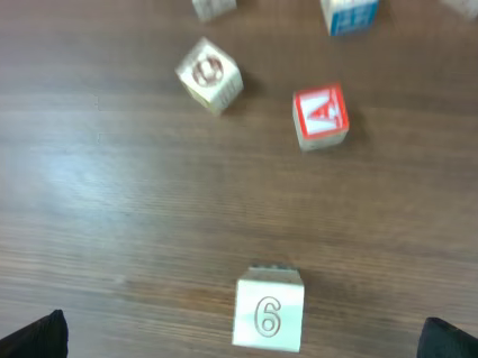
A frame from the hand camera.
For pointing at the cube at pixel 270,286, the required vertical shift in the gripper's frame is down.
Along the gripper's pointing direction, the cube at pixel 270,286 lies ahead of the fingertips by 64 mm.
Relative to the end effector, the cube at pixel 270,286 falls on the right.
